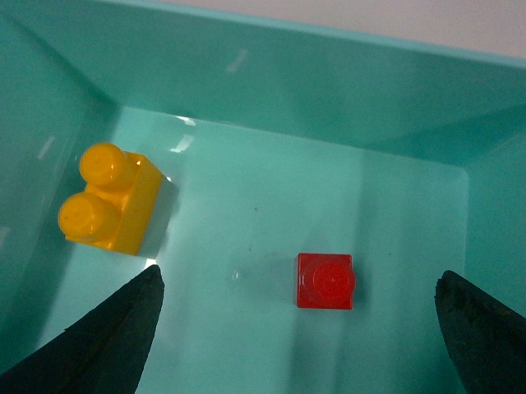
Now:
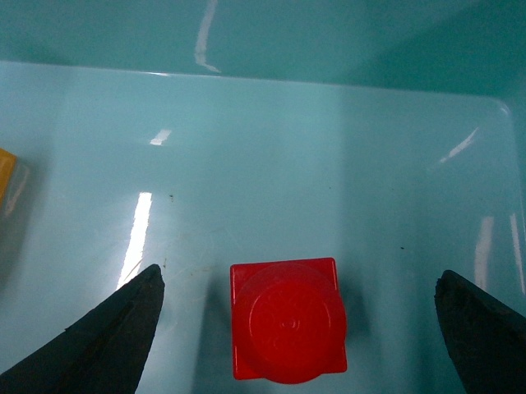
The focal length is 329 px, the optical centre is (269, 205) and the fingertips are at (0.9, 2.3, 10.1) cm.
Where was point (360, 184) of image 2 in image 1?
[369, 213]
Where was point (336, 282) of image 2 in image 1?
[351, 267]
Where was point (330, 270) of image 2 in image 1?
[349, 261]
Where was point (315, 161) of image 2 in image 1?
[343, 196]
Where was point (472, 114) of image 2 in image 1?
[444, 175]
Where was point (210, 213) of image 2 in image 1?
[278, 222]
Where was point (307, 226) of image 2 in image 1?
[335, 235]
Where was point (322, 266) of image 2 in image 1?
[345, 258]
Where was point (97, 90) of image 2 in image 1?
[211, 138]
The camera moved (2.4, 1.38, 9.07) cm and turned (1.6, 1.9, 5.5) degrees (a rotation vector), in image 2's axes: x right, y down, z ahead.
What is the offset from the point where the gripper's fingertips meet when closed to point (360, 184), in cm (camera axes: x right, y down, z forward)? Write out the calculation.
Same point in image 1: (369, 213)
Lens distortion: small
Without the rotation = (369, 213) rotated by (-1.6, -1.9, -5.5) degrees = (358, 213)
Shift in y = 213 - 184 = 29 px
Pixels from centre = 213 - 205 = 8 px
Depth = (focal length · move down - pixels from centre · move ahead) / shift = (329 · 1.38 - 8 · 9.07) / 29 = (454.02 - 72.56) / 29 = 381.46 / 29 = 13.2 cm
Right of the camera = (x - centre x) · depth / focal length = (360 - 269) · 13.2 / 329 = 3.7 cm
Down from the camera = (y - centre y) · depth / focal length = (184 - 205) · 13.2 / 329 = -0.8 cm
From the fingertips = (right, down, depth) - fingertips = (3.7, -0.8, 13.2) - (0.9, 2.3, 10.1) = (2.8, -3.1, 3.1) cm
Between the fingers? no
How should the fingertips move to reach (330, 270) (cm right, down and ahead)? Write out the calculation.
Same point in image 1: (349, 261)
Lens distortion: small, but the parallax is too slight for a reliable depth
Estimated depth ≈ 10.7 cm
Right of the camera = (x - centre x) · depth / focal length = (330 - 269) · 10.7 / 329 = 2.0 cm
Down from the camera = (y - centre y) · depth / focal length = (270 - 205) · 10.7 / 329 = 2.1 cm
From the fingertips = (right, down, depth) - fingertips = (2.0, 2.1, 10.7) - (0.9, 2.3, 10.1) = (1.1, -0.2, 0.6) cm
Between the fingers? maybe
